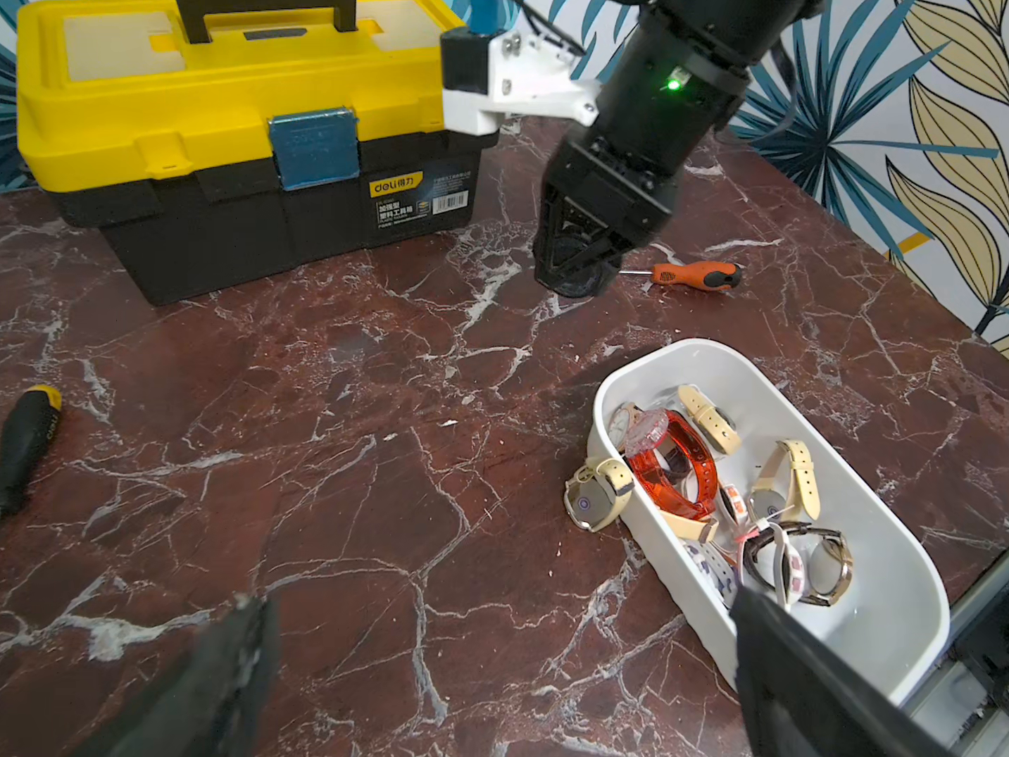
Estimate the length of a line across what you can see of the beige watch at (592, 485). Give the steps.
Physical size ~ 4.2 cm
Opposite edges: (577, 470), (619, 513)
Size in pixels = sqrt((619 - 577)**2 + (513 - 470)**2) = 60 px
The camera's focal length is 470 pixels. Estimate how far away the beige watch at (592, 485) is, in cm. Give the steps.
Distance = focal length * physical size / size in pixels = 470 * 4.2 / 60 = 32.9 cm
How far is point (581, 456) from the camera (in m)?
0.404
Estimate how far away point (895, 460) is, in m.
0.451
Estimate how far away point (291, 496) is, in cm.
35.1
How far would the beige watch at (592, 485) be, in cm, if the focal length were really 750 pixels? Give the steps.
Distance = focal length * physical size / size in pixels = 750 * 4.2 / 60 = 52.5 cm
